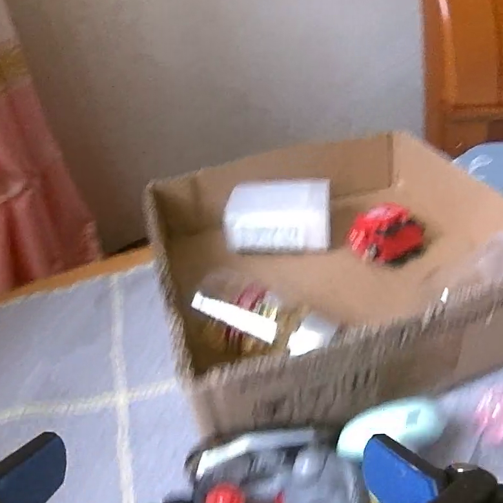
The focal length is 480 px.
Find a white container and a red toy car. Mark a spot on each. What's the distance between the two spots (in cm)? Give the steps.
White container: at (286, 215), depth ~ 36.7 cm
Red toy car: at (383, 233), depth ~ 32.8 cm
Difference in the image plane ~ 6.8 cm
Depth difference = 36.7 - 32.8 = 3.9 cm
Total distance = sqrt(difference in the image plane**2 + depth difference**2) = sqrt(6.8**2 + 3.9**2) = 7.8 cm
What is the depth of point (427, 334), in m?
0.23
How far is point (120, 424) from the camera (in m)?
0.30
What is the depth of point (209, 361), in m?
0.31
